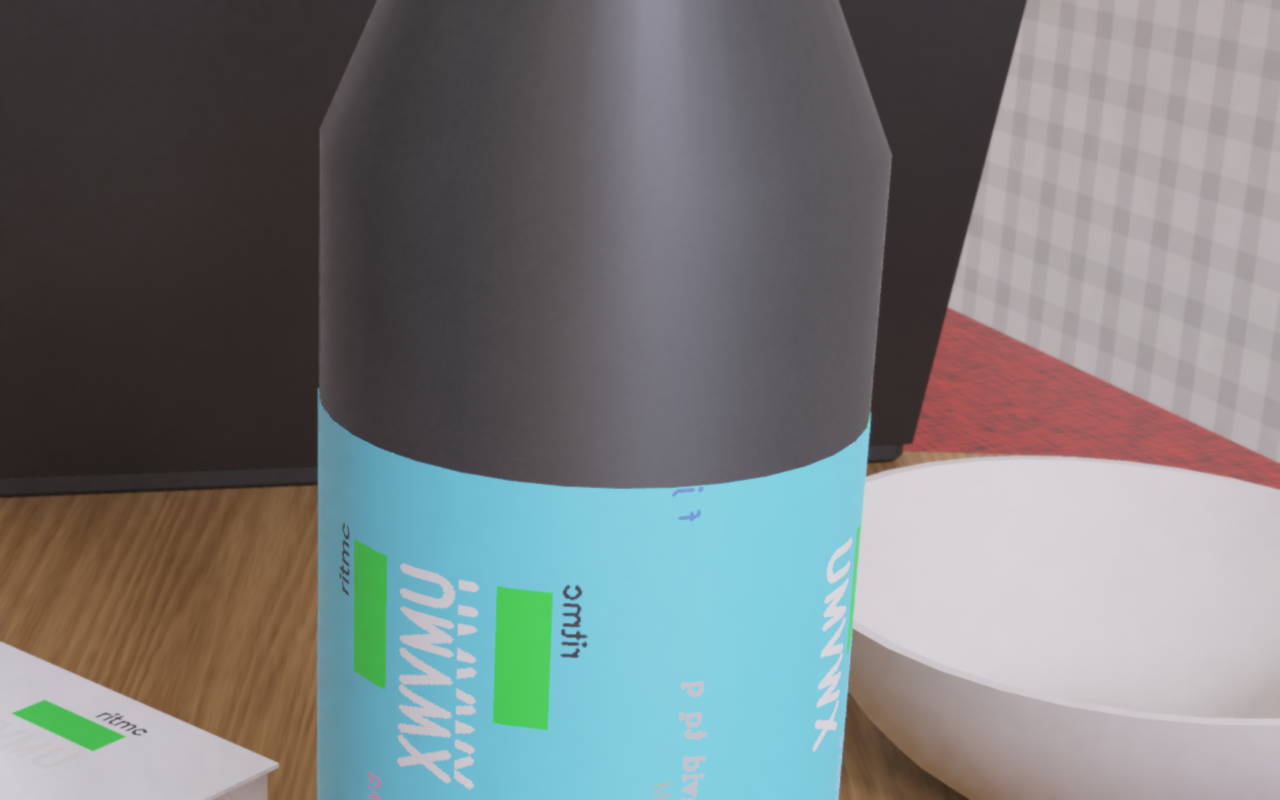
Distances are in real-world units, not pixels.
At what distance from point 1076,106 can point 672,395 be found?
2.713ft

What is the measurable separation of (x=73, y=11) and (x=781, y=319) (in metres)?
0.36

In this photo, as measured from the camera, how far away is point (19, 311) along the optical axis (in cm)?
62.4

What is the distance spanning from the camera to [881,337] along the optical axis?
27.57 inches

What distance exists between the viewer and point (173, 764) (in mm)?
471

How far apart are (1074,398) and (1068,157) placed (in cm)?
26.5

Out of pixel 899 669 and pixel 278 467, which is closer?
pixel 899 669

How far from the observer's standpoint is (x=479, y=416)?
0.26 metres

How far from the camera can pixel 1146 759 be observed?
0.44m

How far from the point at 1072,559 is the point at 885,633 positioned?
65 mm

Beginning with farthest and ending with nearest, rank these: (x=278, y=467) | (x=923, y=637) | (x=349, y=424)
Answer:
(x=278, y=467) > (x=923, y=637) > (x=349, y=424)

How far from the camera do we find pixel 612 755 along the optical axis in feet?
0.90

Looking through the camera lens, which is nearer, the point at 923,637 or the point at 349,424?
the point at 349,424

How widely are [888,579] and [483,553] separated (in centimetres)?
30.2

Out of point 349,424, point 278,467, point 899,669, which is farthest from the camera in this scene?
point 278,467

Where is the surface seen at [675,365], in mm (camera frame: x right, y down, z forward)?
(4, -4, 259)

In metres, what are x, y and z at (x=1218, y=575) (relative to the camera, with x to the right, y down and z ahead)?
(0.153, 0.046, 0.568)

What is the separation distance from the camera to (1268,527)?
22.23 inches

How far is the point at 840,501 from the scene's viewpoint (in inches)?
11.15

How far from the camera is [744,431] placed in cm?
26.5

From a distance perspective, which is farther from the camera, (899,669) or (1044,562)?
(1044,562)

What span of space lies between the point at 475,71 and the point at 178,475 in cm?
44.0

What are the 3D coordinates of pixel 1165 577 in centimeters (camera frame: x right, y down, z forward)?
(14.0, 4.7, 57.3)
